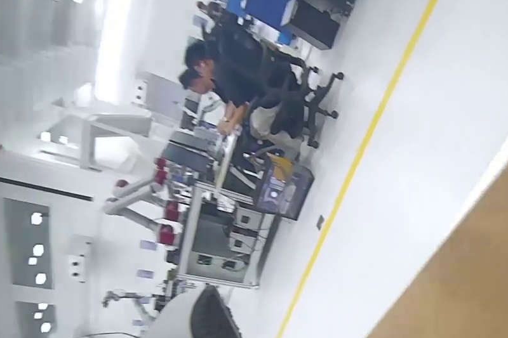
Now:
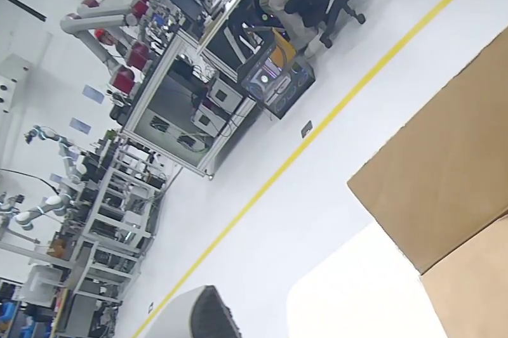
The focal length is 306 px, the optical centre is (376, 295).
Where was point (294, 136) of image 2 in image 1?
[312, 231]
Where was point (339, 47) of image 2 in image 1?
[325, 144]
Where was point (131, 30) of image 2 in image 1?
[159, 194]
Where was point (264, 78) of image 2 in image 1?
[273, 193]
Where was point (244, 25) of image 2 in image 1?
[245, 155]
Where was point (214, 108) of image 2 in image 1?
[243, 231]
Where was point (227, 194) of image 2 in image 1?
[273, 297]
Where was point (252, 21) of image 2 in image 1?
[251, 149]
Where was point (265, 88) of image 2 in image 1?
[277, 201]
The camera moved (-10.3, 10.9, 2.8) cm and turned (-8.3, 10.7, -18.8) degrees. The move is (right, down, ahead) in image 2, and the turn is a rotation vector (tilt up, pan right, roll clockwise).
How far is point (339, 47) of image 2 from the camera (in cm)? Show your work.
In image 1: (325, 144)
Lens distortion: too large to triangulate
Estimated depth ~ 228.5 cm
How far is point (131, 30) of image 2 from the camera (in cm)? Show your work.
In image 1: (159, 194)
Lens distortion: too large to triangulate
Estimated depth ~ 275.1 cm
